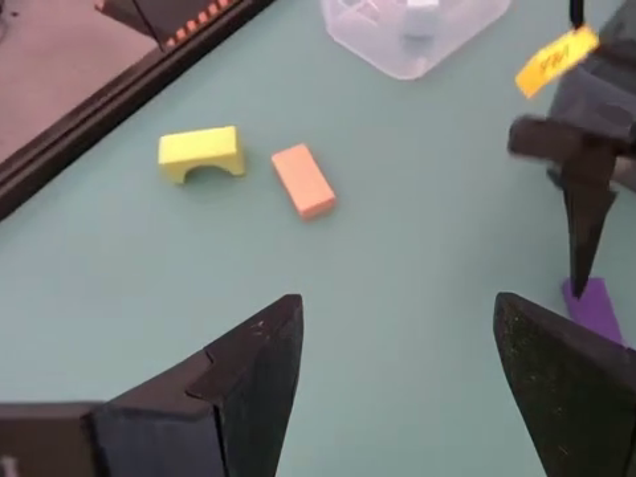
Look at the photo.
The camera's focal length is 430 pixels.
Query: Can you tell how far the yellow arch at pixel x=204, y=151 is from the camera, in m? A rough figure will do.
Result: 0.34
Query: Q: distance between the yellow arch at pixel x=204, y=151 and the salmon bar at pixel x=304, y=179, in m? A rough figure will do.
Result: 0.08
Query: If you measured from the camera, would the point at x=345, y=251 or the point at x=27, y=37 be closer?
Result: point at x=345, y=251
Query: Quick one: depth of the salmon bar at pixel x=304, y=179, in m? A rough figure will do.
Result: 0.34
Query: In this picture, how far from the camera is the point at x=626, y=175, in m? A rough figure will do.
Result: 0.31
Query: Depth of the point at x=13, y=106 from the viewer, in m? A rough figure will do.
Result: 1.70
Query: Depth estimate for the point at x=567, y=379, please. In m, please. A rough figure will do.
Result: 0.07
